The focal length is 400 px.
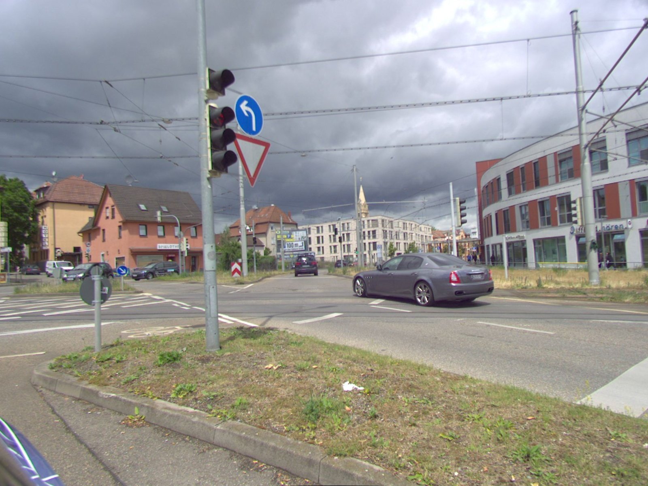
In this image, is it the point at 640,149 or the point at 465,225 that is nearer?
the point at 465,225

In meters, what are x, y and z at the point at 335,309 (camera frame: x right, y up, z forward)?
(0.33, -1.83, 11.41)

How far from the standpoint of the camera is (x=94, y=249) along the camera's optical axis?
52.6 m

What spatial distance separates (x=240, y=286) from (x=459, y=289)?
13951 mm

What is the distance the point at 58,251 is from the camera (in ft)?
207

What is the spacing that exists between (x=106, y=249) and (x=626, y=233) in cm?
5388

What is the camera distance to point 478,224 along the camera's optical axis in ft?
229

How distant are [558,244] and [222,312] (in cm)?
3670

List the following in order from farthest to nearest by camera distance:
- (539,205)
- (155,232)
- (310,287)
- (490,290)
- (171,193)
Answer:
(171,193), (155,232), (539,205), (310,287), (490,290)

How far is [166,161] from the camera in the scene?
50.8 ft

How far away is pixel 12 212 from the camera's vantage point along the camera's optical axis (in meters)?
59.3

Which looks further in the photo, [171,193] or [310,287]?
[171,193]

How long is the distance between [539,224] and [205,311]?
38365mm

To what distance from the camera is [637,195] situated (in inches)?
1223

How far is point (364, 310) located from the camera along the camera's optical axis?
429 inches

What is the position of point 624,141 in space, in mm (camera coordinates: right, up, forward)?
(24296, 7940, 31800)

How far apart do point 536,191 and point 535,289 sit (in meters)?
29.6

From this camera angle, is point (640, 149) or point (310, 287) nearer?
point (310, 287)

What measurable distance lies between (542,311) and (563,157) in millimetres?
32991

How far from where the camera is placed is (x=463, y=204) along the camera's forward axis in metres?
15.9

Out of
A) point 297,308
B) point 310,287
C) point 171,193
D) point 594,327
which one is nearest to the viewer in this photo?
point 594,327

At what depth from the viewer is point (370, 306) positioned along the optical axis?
1174cm

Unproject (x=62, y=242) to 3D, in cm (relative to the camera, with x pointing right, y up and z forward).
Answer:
(-4019, 1, 6369)
